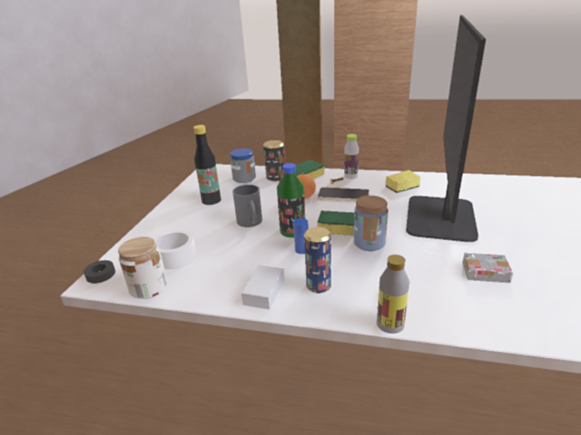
The jar at pixel 370,223 sits 912 mm from the camera.
From the lens, the monitor at pixel 429,207 is about 1103 mm away.
The picture puts the mug at pixel 247,205 at a depth of 1051 mm.
The bottle at pixel 290,200 has a depth from the camera of 974 mm.
